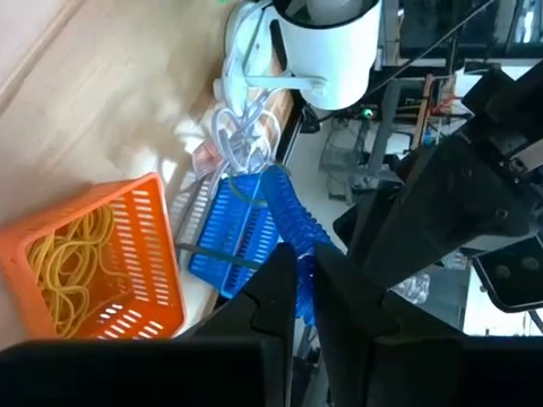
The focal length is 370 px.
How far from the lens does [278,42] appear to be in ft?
1.705

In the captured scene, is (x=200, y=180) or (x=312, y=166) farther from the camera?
(x=312, y=166)

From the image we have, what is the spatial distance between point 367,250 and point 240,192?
10.47 inches

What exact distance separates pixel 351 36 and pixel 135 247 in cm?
27.6

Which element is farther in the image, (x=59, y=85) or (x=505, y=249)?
(x=59, y=85)

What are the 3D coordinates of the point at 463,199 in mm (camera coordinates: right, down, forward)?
(90, -2, 172)

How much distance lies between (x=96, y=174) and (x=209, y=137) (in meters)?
0.157

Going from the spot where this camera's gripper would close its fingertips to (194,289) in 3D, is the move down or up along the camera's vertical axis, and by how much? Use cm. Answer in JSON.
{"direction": "down", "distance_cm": 8.7}

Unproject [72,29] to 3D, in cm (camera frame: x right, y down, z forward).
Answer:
(-14.0, -12.3, 25.8)

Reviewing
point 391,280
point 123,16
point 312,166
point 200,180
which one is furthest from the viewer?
point 312,166

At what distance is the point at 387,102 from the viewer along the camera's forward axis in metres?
3.166

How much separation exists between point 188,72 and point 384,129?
3.002 metres

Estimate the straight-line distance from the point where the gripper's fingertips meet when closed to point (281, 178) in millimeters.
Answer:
33

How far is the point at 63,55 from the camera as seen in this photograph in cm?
25.6

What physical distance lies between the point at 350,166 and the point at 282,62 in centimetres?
283.7

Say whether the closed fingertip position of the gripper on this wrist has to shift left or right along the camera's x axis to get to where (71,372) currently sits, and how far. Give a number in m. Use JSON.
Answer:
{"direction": "left", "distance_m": 0.030}

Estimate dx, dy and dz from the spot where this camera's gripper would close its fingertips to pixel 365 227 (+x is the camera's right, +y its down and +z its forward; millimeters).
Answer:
(39, -5, 89)

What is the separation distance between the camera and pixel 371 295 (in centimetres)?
7.3

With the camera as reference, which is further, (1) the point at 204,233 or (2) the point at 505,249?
(1) the point at 204,233

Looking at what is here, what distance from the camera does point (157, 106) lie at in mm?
345

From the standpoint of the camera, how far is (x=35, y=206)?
256 millimetres

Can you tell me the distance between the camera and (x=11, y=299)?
9.92 inches

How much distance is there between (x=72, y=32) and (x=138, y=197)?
0.126 meters

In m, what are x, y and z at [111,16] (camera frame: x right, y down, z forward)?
(-0.125, -0.146, 0.284)

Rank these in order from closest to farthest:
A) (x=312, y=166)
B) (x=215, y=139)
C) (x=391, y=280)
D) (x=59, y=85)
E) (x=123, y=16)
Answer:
(x=391, y=280), (x=59, y=85), (x=123, y=16), (x=215, y=139), (x=312, y=166)

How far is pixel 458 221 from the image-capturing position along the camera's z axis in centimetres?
17.2

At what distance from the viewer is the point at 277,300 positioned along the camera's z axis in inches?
2.79
